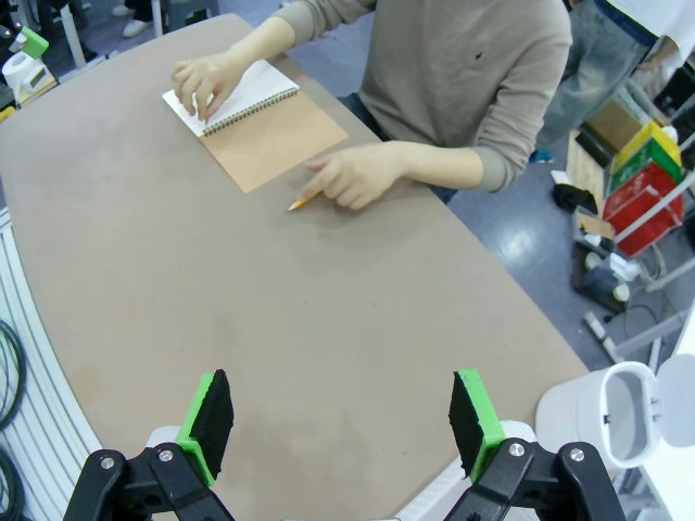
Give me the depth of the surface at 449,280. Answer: 21.9 inches
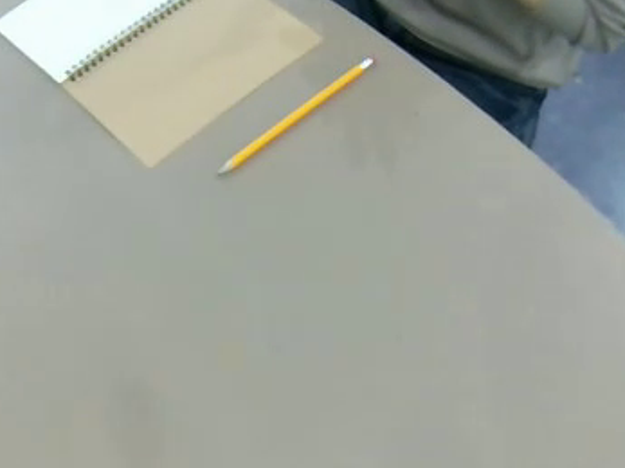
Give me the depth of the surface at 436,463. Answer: 16.7 inches
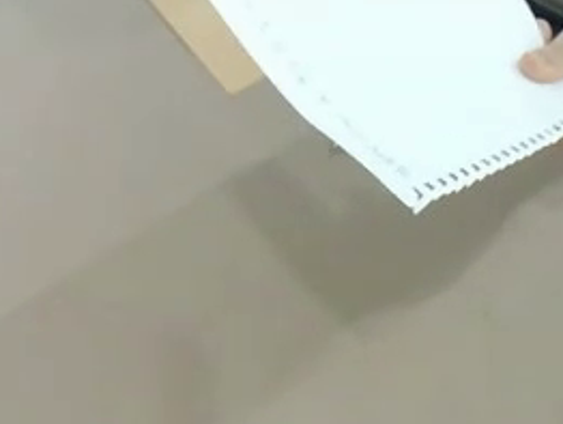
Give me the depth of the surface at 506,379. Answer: 18.9 inches
